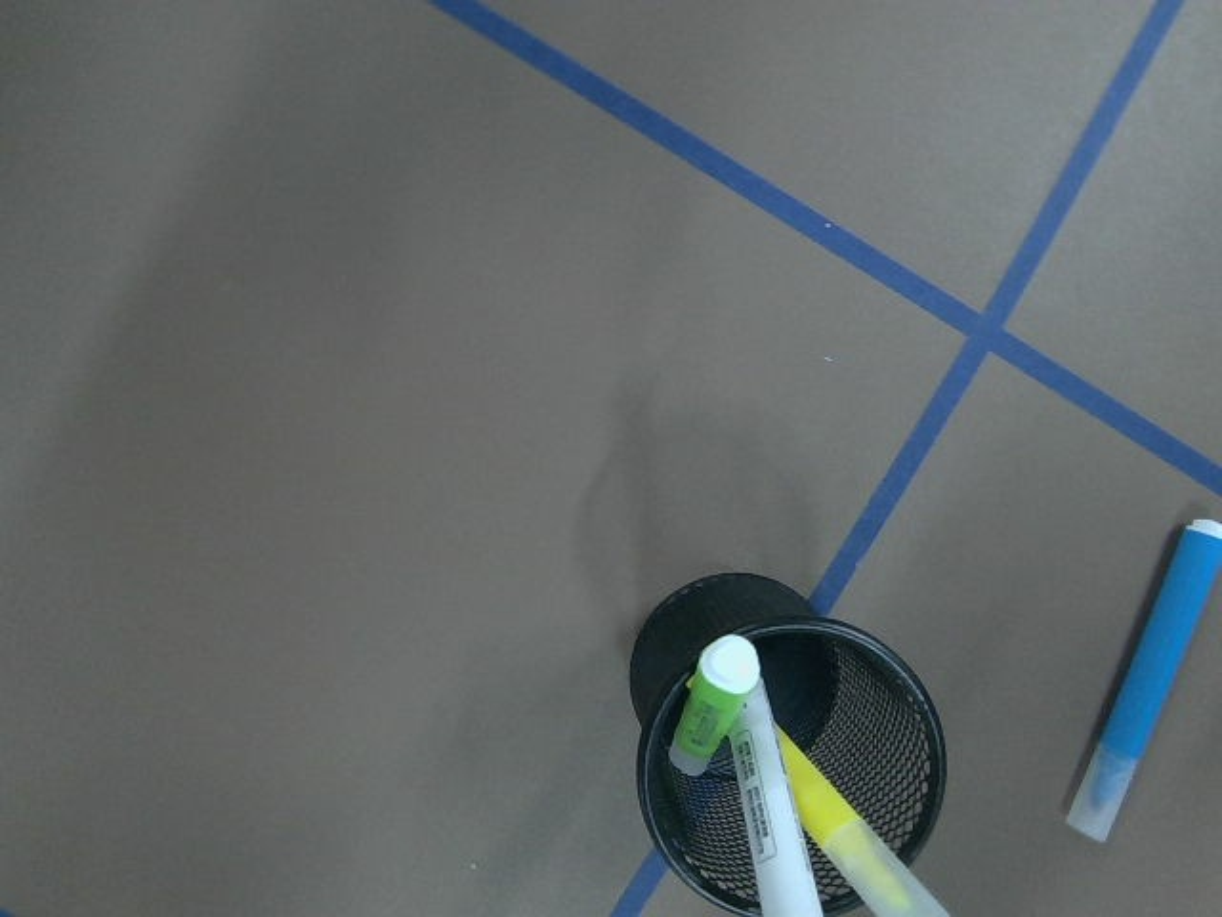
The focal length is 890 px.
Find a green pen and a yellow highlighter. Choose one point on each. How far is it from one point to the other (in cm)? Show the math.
Green pen: at (728, 669), depth ≈ 22.9 cm
Yellow highlighter: at (867, 864), depth ≈ 24.3 cm
Difference in the image plane ≈ 7.0 cm
Depth difference = 24.3 − 22.9 = 1.4 cm
Distance = √(difference in the image plane² + depth difference²) = √(7.0² + 1.4²) = 7.1 cm
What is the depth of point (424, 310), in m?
0.341
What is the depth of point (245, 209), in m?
0.337
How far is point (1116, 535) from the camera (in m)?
0.356
